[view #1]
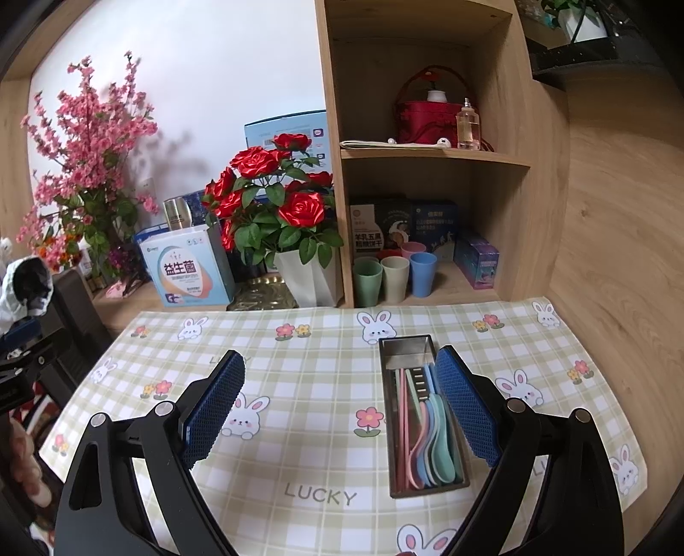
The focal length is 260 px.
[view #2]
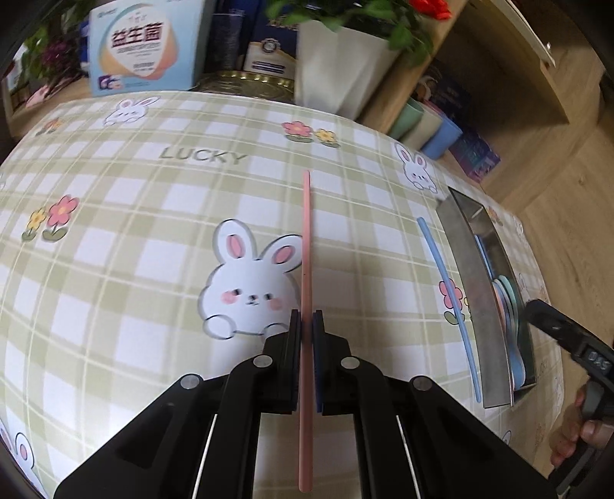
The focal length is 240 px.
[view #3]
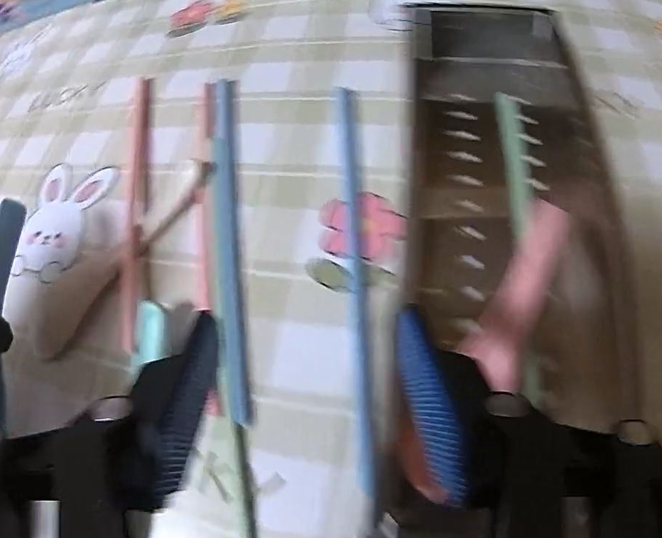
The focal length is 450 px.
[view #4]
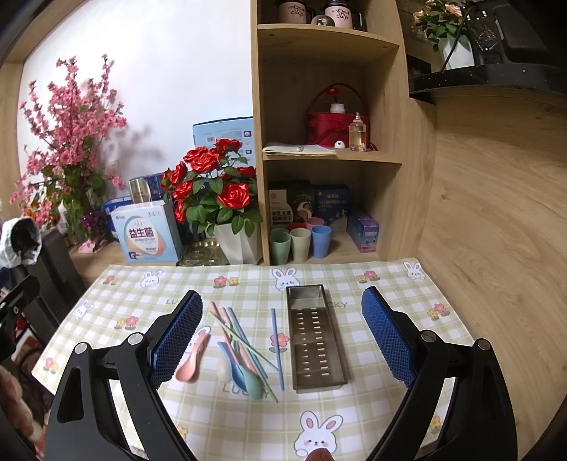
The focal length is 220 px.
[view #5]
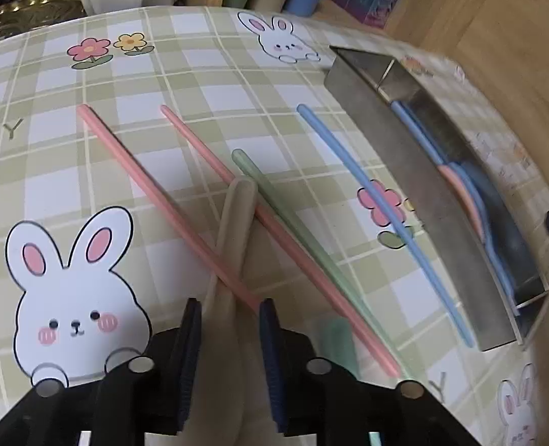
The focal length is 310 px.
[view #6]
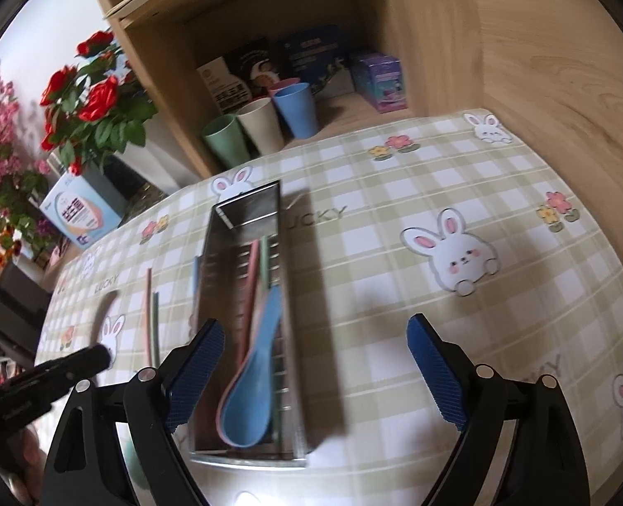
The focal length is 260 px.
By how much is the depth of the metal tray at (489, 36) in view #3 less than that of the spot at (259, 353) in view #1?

26.2cm

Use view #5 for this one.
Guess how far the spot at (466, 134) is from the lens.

34.6cm

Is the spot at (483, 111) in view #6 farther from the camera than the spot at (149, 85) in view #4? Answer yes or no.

no

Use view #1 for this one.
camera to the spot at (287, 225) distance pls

47.6cm

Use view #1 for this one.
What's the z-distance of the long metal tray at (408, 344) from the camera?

45.9cm

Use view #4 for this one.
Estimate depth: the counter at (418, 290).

54.7cm

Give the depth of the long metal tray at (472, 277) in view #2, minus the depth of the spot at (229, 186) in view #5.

3.9cm

